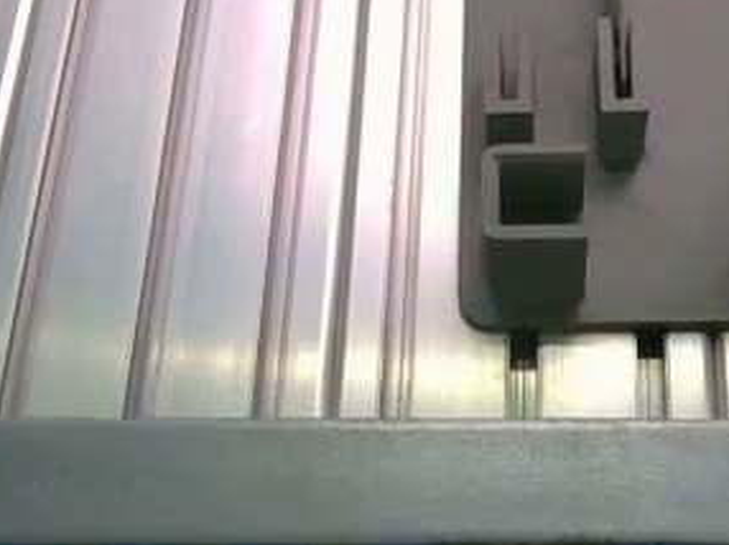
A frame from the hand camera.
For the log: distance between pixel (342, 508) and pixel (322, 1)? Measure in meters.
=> It comes to 0.282 meters.
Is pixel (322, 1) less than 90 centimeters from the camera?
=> yep
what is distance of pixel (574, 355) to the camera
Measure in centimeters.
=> It's roughly 30.7 centimeters from the lens.
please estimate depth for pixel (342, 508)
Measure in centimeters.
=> 12.7 centimeters.
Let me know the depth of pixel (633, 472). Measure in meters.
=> Depth: 0.122 meters.
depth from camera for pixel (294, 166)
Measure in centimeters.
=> 35.1 centimeters.
